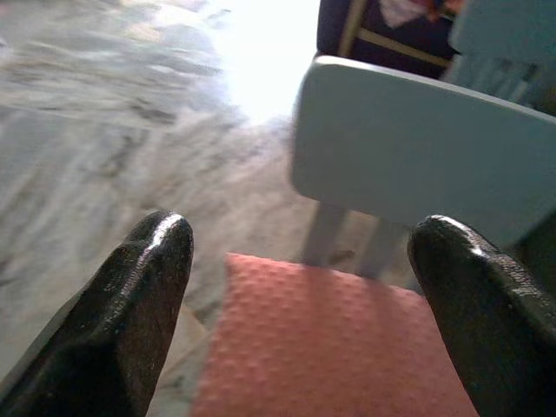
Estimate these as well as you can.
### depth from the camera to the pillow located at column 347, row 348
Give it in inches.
18.5 in

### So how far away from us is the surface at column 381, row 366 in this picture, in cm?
46.1 cm

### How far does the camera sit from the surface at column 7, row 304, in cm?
81.8 cm

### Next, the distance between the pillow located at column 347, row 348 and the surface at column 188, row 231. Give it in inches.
16.7 in

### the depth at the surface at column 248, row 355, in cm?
45.0 cm

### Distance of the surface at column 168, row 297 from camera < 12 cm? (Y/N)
Y

